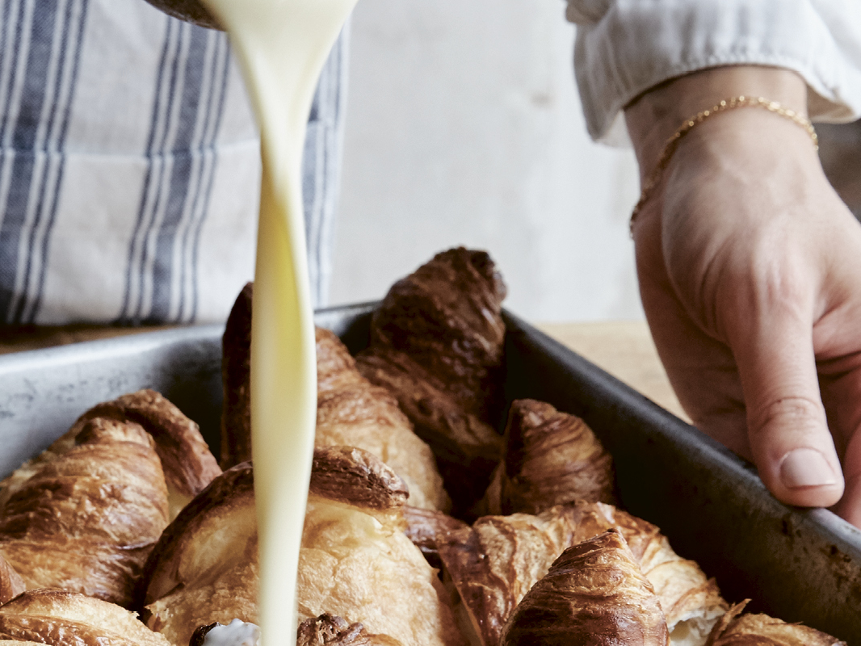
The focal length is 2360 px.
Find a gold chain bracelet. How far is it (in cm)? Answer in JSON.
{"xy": [702, 119], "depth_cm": 81.8}
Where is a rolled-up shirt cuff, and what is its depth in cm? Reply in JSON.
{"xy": [724, 26], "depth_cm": 83.0}
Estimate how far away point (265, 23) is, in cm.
63.4
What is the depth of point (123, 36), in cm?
91.6
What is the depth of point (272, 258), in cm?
62.7
